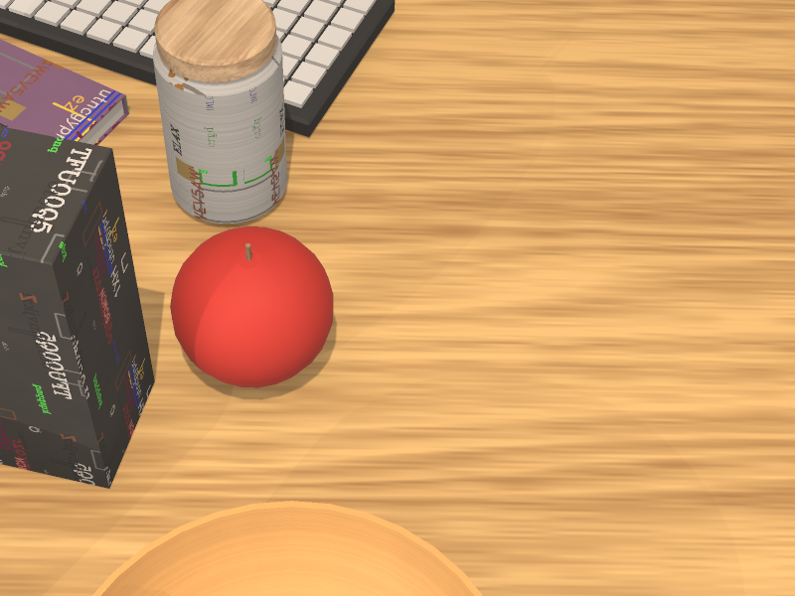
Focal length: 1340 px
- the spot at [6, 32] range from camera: 855 millimetres
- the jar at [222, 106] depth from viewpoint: 689 millimetres
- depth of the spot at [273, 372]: 661 millimetres
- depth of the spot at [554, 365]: 715 millimetres
